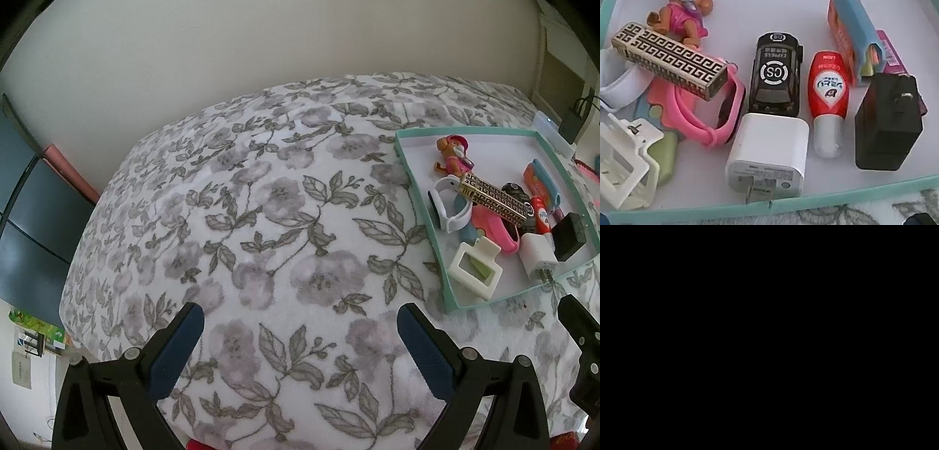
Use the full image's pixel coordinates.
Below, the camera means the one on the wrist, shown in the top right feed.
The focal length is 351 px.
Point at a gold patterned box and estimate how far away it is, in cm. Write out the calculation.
Position in the image: (670, 61)
Opposite edges: (660, 76), (678, 41)
Span in pixels = √((678 - 660)² + (76 - 41)²) = 39 px
Physical span ≈ 2.4 cm
Distance from the camera = focal length × physical span / span in pixels = 351 × 2.4 / 39 = 21.6 cm
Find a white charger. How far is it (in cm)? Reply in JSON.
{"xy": [768, 160], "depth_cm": 17.9}
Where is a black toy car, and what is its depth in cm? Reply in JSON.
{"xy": [776, 75], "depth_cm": 22.0}
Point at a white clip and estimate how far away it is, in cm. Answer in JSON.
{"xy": [619, 166], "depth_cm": 20.1}
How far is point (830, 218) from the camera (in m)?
0.20
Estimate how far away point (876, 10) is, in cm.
29.0
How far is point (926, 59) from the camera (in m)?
0.26
